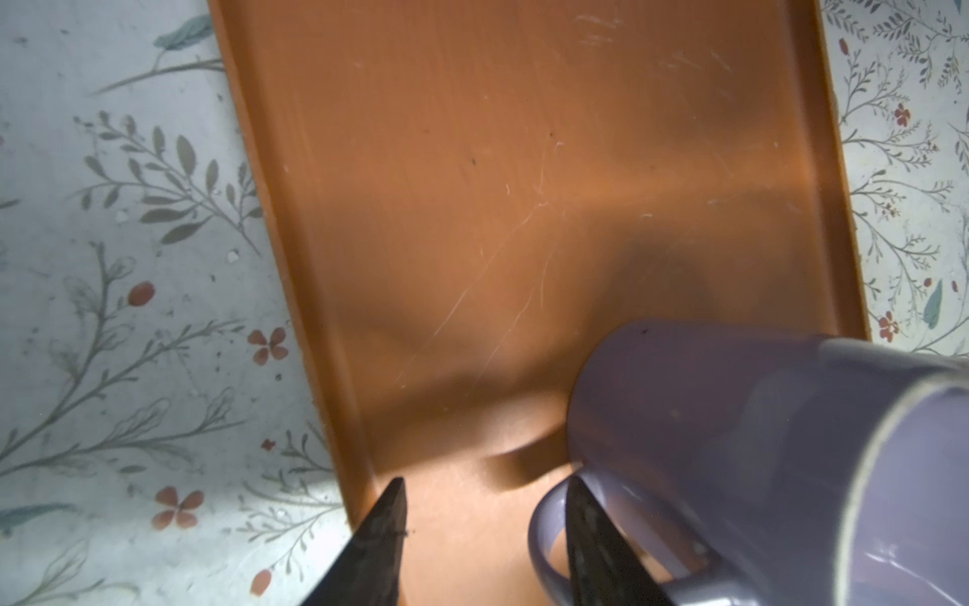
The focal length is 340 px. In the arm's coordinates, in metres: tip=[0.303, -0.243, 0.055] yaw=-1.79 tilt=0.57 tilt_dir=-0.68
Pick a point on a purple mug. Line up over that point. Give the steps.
Purple mug: pixel (778, 443)
Going straight down, the gripper lands at: (454, 448)
Error right in the picture ~ 0.059 m
Error up in the picture ~ 0.020 m
Picture right, in the arm's axes = (cos(yaw), sin(yaw)) = (cos(-1.79), sin(-1.79)) = (-0.217, -0.976)
Picture up, in the arm's axes = (-sin(yaw), cos(yaw)) = (0.976, -0.217)
Move = error right * picture right + error up * picture up = 0.059 * (-0.217, -0.976) + 0.020 * (0.976, -0.217) = (0.007, -0.062) m
Goal = tip + move = (0.303, -0.243) + (0.007, -0.062) = (0.310, -0.305) m
Distance to move = sqrt(0.007**2 + (-0.062)**2) = 0.062 m
Already lined up (within 0.02 m)? 0.062 >= 0.02, so no
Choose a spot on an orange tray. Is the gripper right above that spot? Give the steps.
Orange tray: pixel (533, 173)
Going straight down, the gripper lands at: (454, 448)
Error right in the picture ~ 0.032 m
Error up in the picture ~ 0.102 m
Picture right, in the arm's axes = (cos(yaw), sin(yaw)) = (cos(-1.79), sin(-1.79)) = (-0.217, -0.976)
Picture up, in the arm's axes = (-sin(yaw), cos(yaw)) = (0.976, -0.217)
Move = error right * picture right + error up * picture up = 0.032 * (-0.217, -0.976) + 0.102 * (0.976, -0.217) = (0.093, -0.053) m
Goal = tip + move = (0.303, -0.243) + (0.093, -0.053) = (0.396, -0.296) m
Distance to move = sqrt(0.093**2 + (-0.053)**2) = 0.107 m
Lined up (within 0.02 m)? 0.107 >= 0.02, so no
